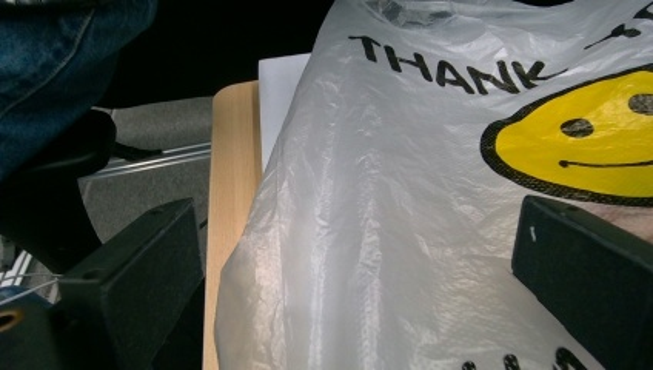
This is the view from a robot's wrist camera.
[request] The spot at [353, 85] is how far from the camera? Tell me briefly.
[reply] Approximately 0.15m.
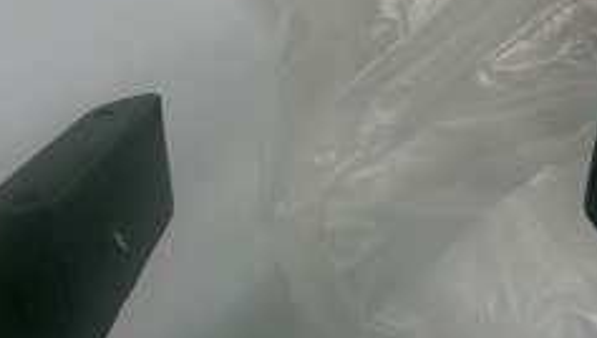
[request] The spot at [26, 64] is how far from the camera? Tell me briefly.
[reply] Approximately 0.17m.
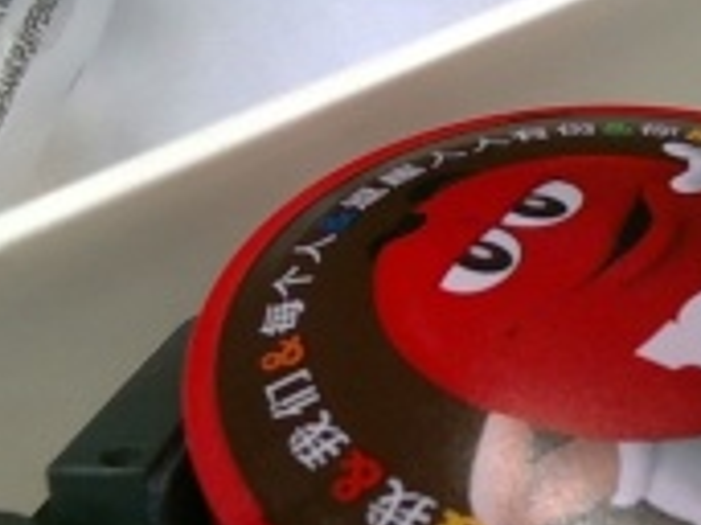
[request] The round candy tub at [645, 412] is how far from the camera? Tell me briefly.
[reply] Approximately 0.06m.
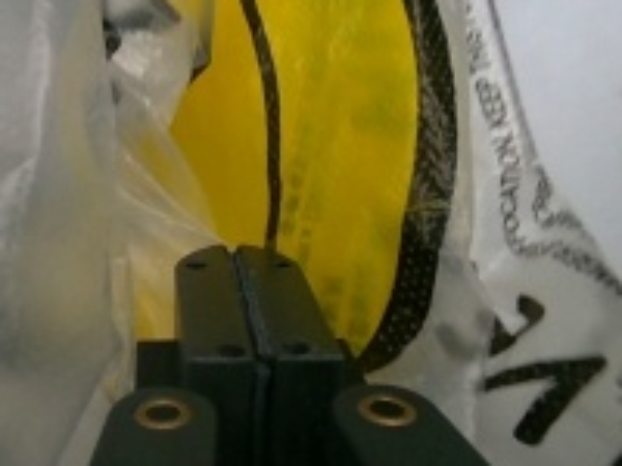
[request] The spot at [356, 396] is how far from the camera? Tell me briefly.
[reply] Approximately 0.08m.
